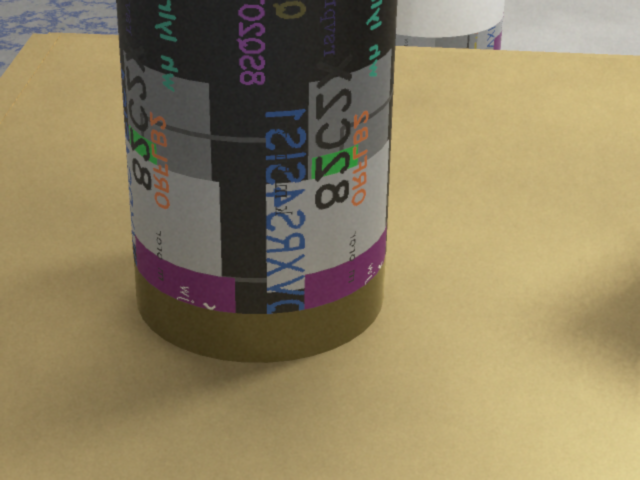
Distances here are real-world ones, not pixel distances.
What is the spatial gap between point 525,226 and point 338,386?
10.2 cm

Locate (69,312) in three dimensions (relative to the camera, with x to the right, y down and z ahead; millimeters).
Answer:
(-68, 20, 356)

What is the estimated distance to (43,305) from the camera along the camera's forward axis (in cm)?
35.9

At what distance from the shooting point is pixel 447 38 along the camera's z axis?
1.999ft

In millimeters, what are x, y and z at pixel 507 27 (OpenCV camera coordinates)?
(150, -170, 1045)

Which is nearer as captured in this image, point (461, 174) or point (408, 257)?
point (408, 257)

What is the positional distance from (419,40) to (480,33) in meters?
0.03

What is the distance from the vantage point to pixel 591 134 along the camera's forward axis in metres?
0.46

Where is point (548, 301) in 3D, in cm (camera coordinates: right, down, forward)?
(6.4, 1.7, 36.4)

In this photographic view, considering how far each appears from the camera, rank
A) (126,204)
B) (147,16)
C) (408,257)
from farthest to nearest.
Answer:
1. (126,204)
2. (408,257)
3. (147,16)

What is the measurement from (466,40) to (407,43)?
0.091 feet

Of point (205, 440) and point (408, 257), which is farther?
point (408, 257)

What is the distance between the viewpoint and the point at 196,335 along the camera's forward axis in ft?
1.10

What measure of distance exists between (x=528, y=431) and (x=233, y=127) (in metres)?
0.10

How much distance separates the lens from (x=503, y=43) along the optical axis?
1.01 metres

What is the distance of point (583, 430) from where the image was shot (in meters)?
0.31

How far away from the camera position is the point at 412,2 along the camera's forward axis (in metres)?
0.60

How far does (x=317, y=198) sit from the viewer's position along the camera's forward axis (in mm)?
317

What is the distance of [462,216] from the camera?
40.6 cm

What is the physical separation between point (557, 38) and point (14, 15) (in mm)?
2953

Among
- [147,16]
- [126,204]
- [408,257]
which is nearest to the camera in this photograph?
[147,16]

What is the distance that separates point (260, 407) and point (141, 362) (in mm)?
36
